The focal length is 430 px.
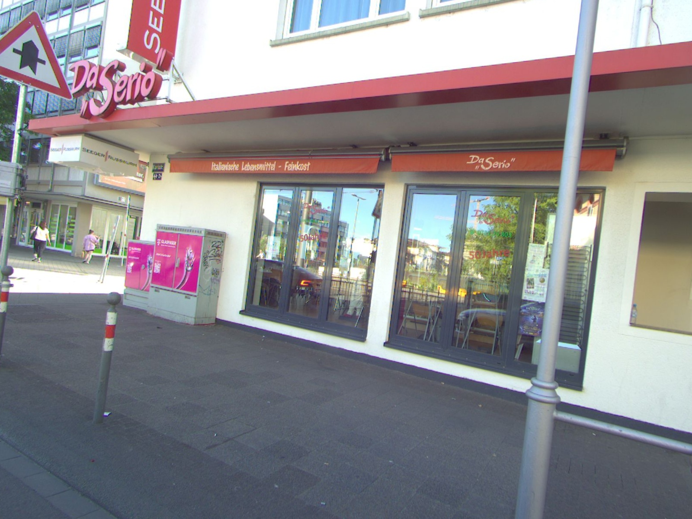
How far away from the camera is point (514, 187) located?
563 cm

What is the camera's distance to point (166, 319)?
325 inches

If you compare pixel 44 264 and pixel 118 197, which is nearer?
pixel 44 264

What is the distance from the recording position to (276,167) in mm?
7246

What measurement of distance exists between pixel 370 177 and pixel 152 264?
4904 mm

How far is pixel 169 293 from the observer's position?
8292 millimetres

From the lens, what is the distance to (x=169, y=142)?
8.53m

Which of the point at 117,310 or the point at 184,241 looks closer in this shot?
the point at 184,241

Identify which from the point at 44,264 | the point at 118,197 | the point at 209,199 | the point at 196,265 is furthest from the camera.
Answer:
the point at 118,197

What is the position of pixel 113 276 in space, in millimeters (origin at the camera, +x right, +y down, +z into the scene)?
(-9784, 686, 18449)

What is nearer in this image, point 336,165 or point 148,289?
point 336,165

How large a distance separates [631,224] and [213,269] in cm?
672

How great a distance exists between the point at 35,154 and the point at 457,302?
108 ft

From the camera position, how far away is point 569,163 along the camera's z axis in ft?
6.56

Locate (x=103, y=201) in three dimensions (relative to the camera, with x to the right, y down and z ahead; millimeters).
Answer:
(-13365, -3044, 24273)

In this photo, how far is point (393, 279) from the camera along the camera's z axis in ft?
21.0

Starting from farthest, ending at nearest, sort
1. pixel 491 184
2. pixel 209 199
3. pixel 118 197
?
pixel 118 197
pixel 209 199
pixel 491 184

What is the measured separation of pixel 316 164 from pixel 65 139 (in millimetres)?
5752

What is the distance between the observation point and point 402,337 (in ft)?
20.7

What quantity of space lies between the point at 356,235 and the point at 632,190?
12542 millimetres

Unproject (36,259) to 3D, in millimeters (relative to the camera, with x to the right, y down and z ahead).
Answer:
(-13199, 21, 18875)

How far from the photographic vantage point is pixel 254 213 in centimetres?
802

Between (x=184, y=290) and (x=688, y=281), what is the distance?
8.31 meters
